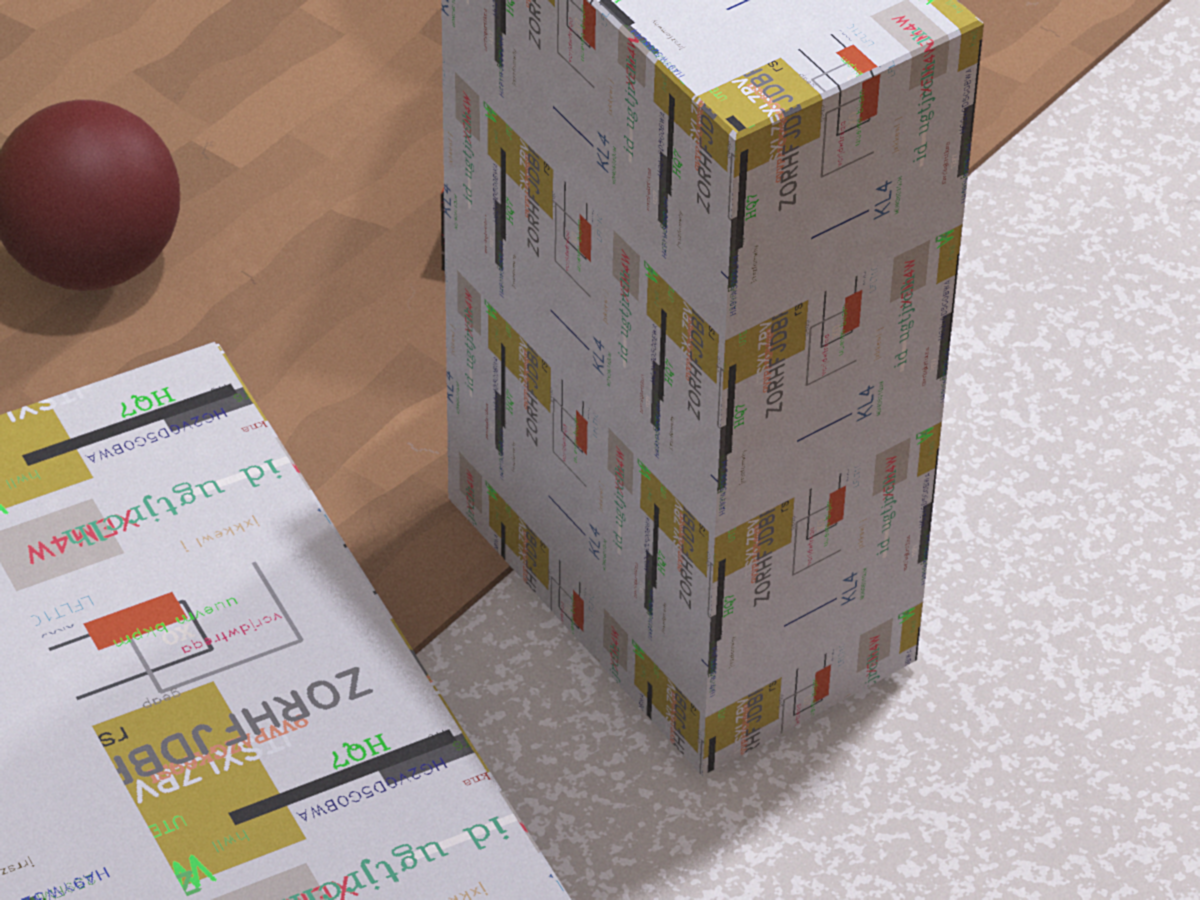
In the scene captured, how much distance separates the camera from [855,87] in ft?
2.63

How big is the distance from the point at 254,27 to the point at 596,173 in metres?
0.26

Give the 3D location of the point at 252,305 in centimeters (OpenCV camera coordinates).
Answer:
(-8.1, -3.4, 101.7)

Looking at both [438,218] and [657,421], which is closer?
[657,421]

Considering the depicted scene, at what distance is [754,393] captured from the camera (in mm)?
843

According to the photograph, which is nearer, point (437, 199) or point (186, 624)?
point (186, 624)

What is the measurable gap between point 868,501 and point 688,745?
2.73 inches

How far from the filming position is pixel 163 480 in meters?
0.95

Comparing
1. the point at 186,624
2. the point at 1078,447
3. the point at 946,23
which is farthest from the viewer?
the point at 1078,447

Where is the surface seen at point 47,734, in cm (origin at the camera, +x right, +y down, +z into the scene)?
(-11.5, 5.9, 90.4)

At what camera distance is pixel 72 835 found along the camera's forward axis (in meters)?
0.89

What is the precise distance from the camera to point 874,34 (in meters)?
0.81

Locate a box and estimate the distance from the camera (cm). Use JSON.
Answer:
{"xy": [708, 332], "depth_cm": 83.1}

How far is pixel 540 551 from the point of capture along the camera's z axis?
0.94 meters

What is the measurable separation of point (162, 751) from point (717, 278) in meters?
0.17

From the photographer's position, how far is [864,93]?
804 millimetres

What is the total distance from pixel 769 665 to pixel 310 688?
0.316 feet

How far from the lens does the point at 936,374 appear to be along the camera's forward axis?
0.88 metres
